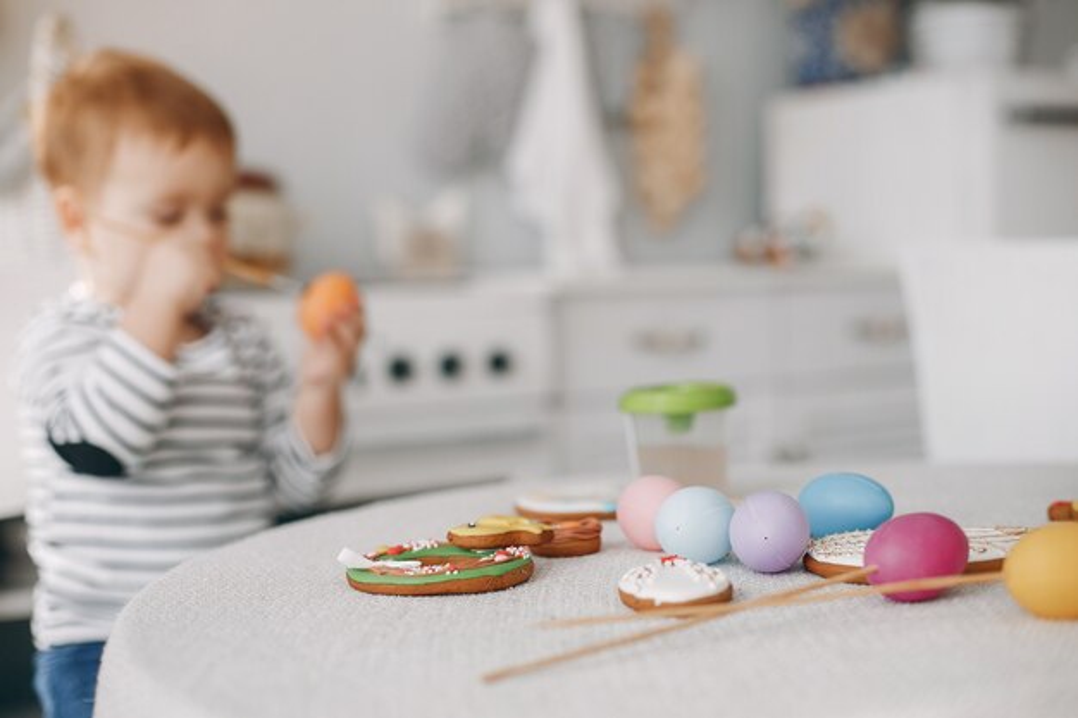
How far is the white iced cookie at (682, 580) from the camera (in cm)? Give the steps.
Edges: (617, 591), (731, 580)
Physical size ≈ 5.4 cm
Apparent size = √((731 - 617)² + (591 - 580)²) = 115 px
Focal length ≈ 1300 px
Depth = focal length · physical size / apparent size = 1300 · 5.4 / 115 = 61.0 cm
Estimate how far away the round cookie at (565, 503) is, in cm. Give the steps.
Edges: (514, 505), (616, 505)
Physical size ≈ 6.8 cm
Apparent size = 616 - 514 = 102 px
Depth = focal length · physical size / apparent size = 1300 · 6.8 / 102 = 86.7 cm
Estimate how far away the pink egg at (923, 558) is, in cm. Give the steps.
Edges: (863, 557), (968, 557)
Physical size ≈ 5.0 cm
Apparent size = 968 - 863 = 105 px
Depth = focal length · physical size / apparent size = 1300 · 5.0 / 105 = 61.9 cm
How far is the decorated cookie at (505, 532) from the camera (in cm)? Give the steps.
Edges: (446, 534), (552, 530)
Physical size ≈ 5.9 cm
Apparent size = √((552 - 446)² + (534 - 530)²) = 106 px
Depth = focal length · physical size / apparent size = 1300 · 5.9 / 106 = 72.4 cm
